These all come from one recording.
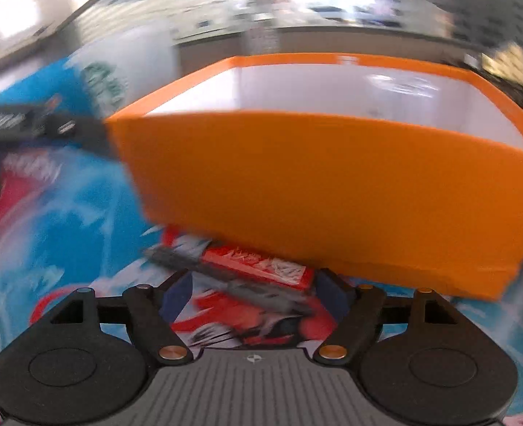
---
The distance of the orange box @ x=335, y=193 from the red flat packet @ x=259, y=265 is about 7.2 centimeters.
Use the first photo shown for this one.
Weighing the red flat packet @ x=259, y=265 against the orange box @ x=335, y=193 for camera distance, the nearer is the orange box.
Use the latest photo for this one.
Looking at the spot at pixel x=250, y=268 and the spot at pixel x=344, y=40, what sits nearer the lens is the spot at pixel x=250, y=268.
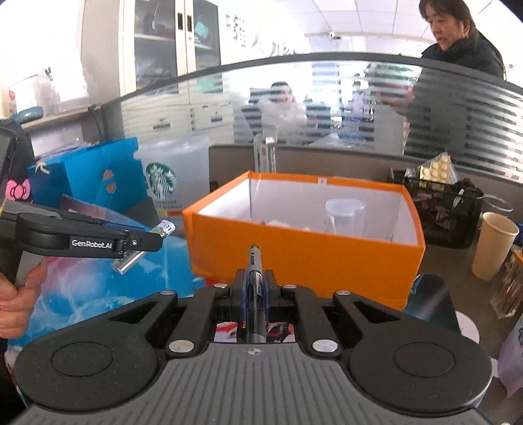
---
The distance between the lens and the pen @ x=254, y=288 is 11.0 centimeters.
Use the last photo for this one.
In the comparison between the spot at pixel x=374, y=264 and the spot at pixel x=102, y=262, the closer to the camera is the spot at pixel x=374, y=264.
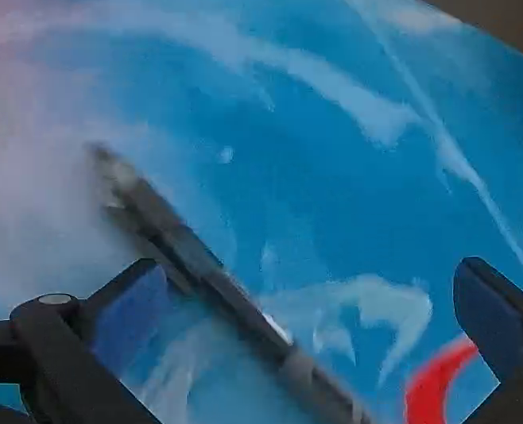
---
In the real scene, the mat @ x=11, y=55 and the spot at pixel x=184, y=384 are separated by 13.0 centimeters, point to point.
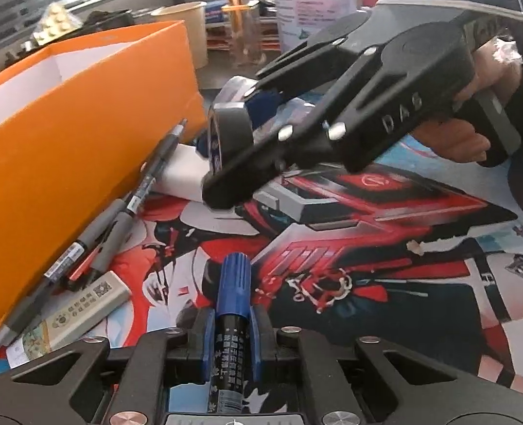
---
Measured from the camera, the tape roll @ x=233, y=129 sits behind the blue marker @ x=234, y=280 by 2.4 centimeters.
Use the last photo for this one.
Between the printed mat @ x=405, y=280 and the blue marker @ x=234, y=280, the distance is 9.5 centimeters.
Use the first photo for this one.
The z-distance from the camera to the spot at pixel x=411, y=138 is 9.0 centimeters.
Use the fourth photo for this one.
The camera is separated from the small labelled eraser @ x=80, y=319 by 16.7 centimeters.
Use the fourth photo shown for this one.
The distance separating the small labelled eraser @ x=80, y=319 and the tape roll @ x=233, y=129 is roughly 12.5 centimeters.
